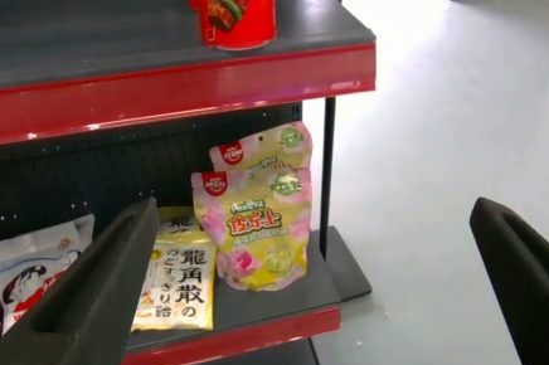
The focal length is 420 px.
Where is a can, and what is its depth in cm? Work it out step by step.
Position in the image: (236, 20)
Opposite edges: (199, 25), (275, 25)
Size in pixels = 275 - 199 = 76 px
Actual size ≈ 6.2 cm
Depth = focal length * actual size / size in pixels = 420 * 6.2 / 76 = 34.3 cm
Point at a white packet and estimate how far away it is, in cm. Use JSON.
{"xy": [28, 258], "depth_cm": 67.5}
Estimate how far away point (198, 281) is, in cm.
67.3
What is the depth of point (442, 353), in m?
1.169
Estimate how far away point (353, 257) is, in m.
1.353
